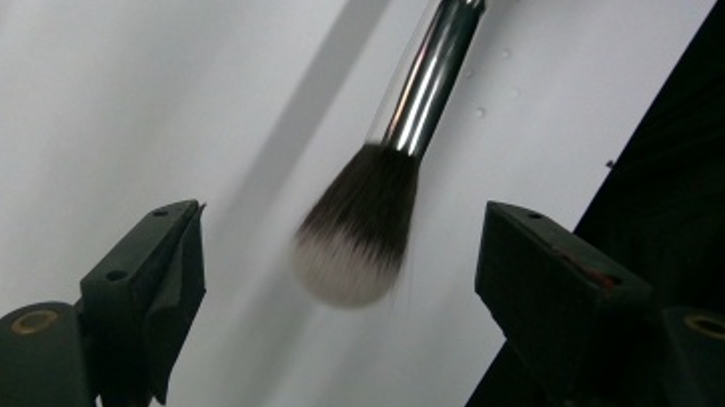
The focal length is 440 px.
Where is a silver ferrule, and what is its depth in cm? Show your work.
Pixel: (425, 77)
Edge pixels: (413, 44), (460, 65)
Size in pixels = √((460 - 413)² + (65 - 44)²) = 51 px
Actual size ≈ 1.9 cm
Depth = focal length · actual size / size in pixels = 440 · 1.9 / 51 = 16.4 cm
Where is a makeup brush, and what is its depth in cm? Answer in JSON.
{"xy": [351, 235], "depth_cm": 16.1}
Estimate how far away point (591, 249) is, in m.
0.077
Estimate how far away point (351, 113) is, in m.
0.156
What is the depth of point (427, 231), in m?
0.163
